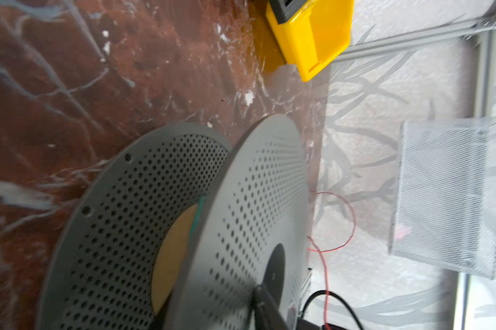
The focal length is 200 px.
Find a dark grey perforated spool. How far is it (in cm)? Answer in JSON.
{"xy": [95, 318], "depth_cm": 9.5}
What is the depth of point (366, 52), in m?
0.682
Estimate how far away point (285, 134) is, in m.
0.108
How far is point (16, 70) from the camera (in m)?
0.072
